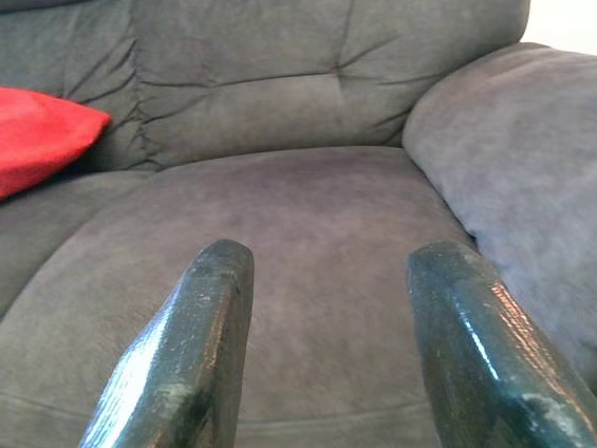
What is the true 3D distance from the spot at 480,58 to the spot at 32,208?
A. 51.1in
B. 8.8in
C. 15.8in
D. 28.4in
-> D
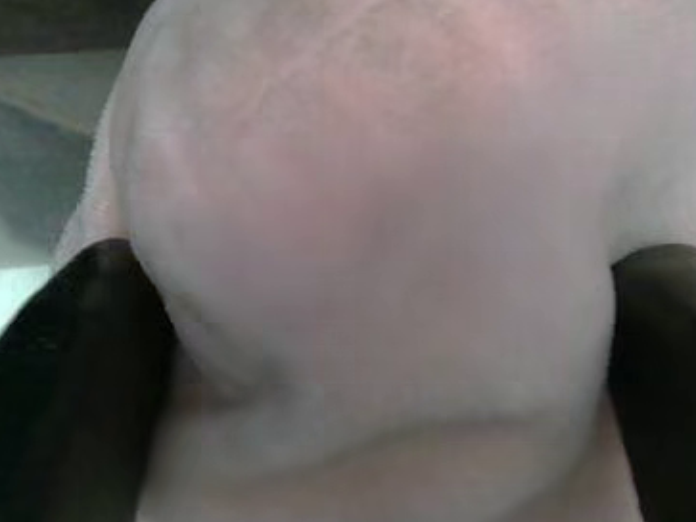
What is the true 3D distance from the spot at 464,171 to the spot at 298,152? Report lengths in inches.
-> 0.6in.
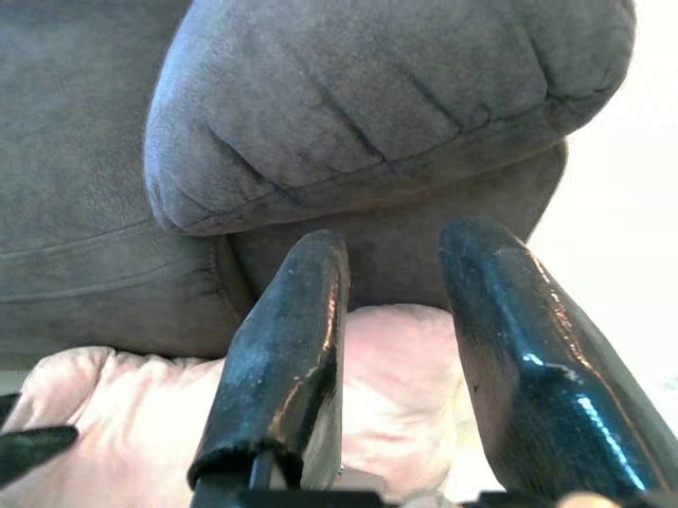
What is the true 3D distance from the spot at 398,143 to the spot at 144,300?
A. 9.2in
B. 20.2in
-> A
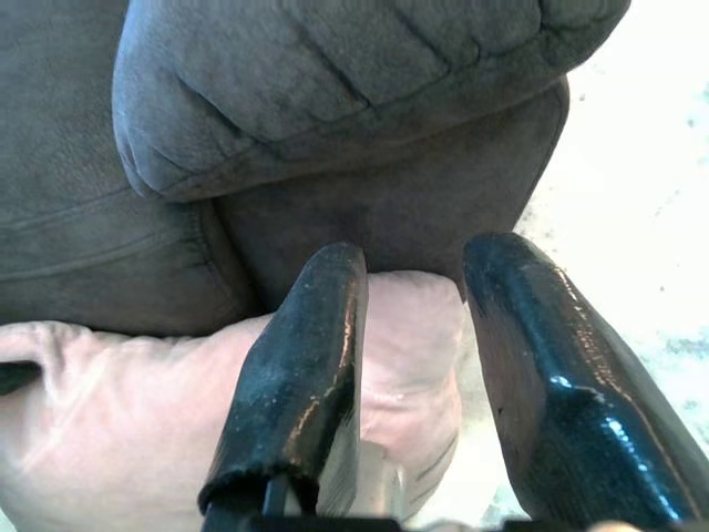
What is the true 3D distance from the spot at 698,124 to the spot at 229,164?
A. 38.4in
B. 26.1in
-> A
